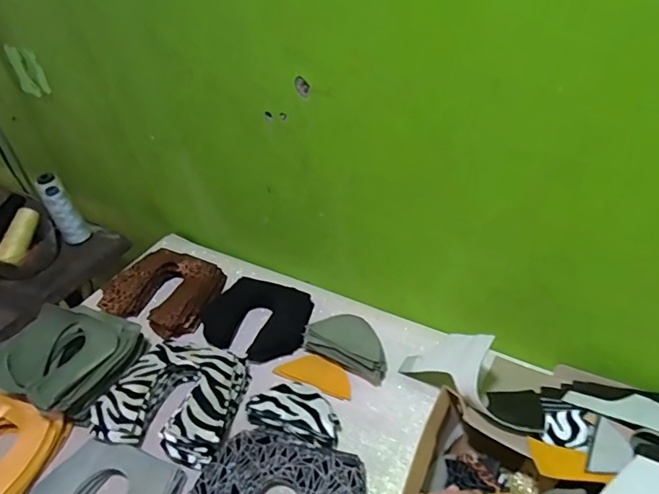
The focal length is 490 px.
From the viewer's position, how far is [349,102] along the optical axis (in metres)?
0.55

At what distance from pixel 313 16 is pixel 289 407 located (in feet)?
1.45

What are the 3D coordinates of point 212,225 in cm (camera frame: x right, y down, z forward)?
(-20.6, -3.8, 88.7)

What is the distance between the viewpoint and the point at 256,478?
1.796 feet

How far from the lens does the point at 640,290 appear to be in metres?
0.49

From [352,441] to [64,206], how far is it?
664mm

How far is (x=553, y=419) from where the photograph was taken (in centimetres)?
51.3

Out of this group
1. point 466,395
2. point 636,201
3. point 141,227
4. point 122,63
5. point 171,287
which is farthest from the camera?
point 141,227

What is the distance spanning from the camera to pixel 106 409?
2.053ft

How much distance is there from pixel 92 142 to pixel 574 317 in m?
0.88

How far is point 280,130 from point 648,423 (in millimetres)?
544

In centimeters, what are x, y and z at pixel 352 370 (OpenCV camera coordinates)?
(3.2, 16.6, 66.2)

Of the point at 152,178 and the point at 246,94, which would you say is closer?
the point at 246,94

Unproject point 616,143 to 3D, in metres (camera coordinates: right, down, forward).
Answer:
(0.278, -0.100, 0.452)

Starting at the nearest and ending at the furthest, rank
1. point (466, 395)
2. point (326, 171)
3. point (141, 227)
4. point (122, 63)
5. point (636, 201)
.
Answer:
point (636, 201) < point (466, 395) < point (326, 171) < point (122, 63) < point (141, 227)

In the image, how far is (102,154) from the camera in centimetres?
96.5

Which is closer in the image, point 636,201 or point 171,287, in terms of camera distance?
point 636,201

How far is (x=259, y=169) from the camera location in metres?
0.71

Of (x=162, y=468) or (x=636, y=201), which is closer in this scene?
(x=636, y=201)

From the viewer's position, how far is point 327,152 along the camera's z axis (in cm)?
61.6

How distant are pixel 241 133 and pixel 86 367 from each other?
0.37 meters

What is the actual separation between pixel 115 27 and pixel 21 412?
52.2 cm

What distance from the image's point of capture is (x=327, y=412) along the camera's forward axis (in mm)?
592
